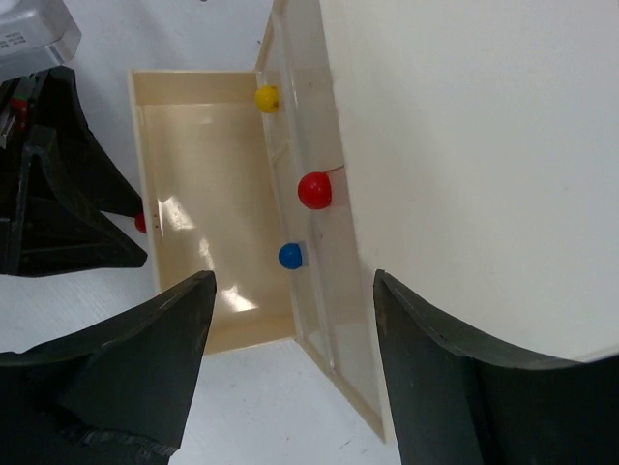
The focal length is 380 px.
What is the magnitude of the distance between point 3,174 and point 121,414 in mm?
189

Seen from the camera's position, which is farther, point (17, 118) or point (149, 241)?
point (149, 241)

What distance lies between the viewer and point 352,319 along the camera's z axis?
18.5 cm

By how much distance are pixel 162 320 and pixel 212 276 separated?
5.3 cm

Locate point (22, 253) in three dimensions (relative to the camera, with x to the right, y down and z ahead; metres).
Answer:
(-0.176, 0.009, 0.229)

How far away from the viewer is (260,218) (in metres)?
0.382

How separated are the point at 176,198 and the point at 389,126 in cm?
25.8

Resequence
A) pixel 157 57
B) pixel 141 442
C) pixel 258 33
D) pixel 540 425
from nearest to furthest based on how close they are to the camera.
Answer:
1. pixel 540 425
2. pixel 141 442
3. pixel 157 57
4. pixel 258 33

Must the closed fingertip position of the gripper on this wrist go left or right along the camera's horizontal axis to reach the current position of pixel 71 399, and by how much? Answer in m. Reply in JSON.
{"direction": "left", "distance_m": 0.032}

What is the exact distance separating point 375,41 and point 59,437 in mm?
169

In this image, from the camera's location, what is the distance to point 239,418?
37.9 cm

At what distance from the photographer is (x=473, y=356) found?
70 millimetres

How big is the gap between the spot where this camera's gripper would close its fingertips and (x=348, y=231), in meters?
0.037

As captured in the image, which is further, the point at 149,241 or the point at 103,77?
the point at 103,77

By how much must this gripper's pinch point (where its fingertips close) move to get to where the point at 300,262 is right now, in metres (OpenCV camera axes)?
(0.000, 0.000, 0.116)

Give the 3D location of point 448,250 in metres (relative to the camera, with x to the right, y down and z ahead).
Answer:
(0.061, 0.005, 0.167)

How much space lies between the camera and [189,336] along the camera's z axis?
11.7cm

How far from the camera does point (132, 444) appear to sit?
0.082 m

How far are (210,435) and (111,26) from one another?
15.79 inches

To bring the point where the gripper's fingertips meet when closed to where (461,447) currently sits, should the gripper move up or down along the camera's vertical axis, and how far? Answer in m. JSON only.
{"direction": "down", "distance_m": 0.022}

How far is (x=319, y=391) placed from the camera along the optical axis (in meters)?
0.402

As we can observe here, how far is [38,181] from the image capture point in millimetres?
204

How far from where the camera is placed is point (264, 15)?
1.267 ft

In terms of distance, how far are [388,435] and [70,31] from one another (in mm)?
243

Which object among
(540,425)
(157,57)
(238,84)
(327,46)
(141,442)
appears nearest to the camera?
(540,425)

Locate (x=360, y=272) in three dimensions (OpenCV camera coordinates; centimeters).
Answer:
(2.2, 1.5, 16.5)

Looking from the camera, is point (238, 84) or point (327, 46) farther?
point (238, 84)
